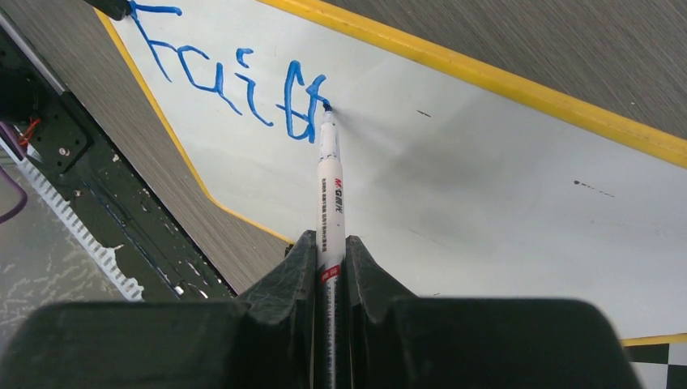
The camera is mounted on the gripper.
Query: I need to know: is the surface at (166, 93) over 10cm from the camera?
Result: yes
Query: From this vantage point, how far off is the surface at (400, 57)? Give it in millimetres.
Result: The camera is 124mm from the surface at (400, 57).
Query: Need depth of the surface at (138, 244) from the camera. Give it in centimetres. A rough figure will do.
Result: 43cm.
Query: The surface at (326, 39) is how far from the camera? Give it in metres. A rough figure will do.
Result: The surface at (326, 39) sits about 0.13m away.
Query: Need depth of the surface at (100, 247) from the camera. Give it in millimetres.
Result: Looks like 447mm.
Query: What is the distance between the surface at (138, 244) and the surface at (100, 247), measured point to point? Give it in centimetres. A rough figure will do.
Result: Looks like 6cm.
